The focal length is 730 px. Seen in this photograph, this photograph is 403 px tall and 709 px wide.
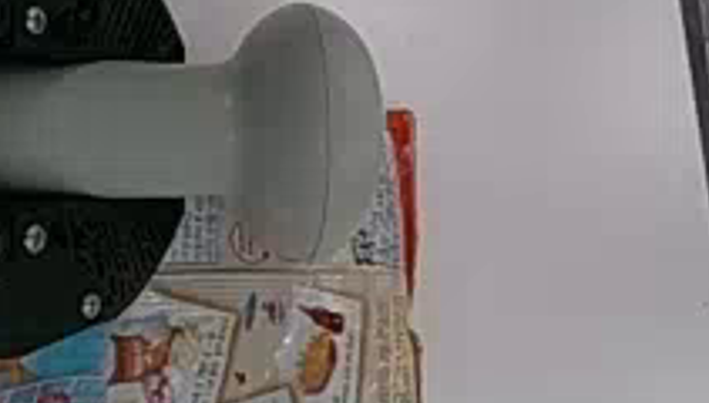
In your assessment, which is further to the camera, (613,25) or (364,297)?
(613,25)

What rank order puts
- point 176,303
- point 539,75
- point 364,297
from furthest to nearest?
point 539,75, point 364,297, point 176,303

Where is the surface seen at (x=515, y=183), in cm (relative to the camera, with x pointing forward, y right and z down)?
(41.3, 9.3, -1.1)

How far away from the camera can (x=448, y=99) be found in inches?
15.27

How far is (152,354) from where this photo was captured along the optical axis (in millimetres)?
219

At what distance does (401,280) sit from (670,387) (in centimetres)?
28.7

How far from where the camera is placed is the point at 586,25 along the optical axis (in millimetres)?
482

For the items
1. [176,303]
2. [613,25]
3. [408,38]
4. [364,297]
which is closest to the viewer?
[176,303]

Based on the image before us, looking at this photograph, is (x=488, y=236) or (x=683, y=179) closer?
(x=488, y=236)

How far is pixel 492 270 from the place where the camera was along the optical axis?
1.283ft

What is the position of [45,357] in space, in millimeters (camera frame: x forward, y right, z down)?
(203, -81, 41)

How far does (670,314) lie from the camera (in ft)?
1.625

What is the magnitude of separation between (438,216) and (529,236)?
7.2 cm

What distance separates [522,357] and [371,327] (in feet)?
0.510

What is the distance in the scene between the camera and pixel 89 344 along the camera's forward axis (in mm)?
210

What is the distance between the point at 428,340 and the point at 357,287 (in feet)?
0.331

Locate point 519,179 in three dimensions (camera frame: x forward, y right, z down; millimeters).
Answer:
(415, 95, -13)

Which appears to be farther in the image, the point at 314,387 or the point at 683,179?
the point at 683,179

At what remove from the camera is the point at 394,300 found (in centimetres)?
28.2

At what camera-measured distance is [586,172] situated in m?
0.457

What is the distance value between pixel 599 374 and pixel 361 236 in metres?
0.235

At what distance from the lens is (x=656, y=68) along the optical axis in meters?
0.534
